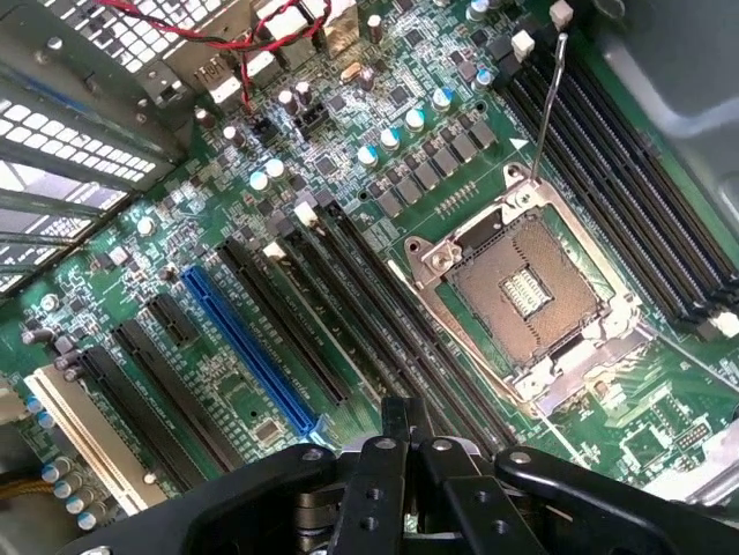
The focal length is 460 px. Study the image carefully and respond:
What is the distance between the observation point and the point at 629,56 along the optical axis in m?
0.195

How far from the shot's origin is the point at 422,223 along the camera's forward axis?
20.8cm

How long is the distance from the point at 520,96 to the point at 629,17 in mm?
49

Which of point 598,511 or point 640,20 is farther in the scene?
point 640,20

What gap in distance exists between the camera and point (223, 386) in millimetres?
213

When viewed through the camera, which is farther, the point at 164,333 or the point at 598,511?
the point at 164,333

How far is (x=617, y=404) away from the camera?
208mm

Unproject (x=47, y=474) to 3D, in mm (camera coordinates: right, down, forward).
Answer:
(-147, 88, 206)

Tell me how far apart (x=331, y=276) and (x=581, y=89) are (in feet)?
0.460

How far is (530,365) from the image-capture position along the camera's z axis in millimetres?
205

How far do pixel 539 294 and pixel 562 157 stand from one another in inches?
2.43

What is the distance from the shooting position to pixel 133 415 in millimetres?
205

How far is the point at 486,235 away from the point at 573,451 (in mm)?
108

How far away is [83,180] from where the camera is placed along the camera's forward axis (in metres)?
0.170

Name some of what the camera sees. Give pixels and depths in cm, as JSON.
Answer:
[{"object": "open CPU socket", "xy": [524, 283], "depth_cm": 20.7}]

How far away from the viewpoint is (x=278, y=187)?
8.23 inches

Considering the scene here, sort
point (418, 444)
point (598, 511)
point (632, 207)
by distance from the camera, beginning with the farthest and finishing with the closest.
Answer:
point (632, 207), point (418, 444), point (598, 511)

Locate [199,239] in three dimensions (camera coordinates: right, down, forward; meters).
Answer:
(-0.079, -0.020, 0.211)
